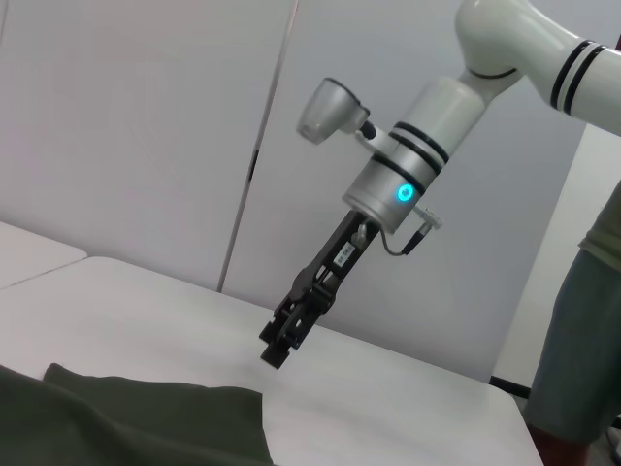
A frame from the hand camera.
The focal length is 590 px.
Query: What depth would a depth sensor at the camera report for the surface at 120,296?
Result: 69.0cm.
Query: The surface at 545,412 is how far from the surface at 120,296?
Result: 75.4cm.
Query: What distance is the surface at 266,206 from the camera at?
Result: 77.6cm.
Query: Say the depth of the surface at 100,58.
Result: 77.0cm.
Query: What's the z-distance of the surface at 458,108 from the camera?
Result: 47.3cm.
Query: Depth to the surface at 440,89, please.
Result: 48.1cm.
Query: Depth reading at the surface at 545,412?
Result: 103.1cm.
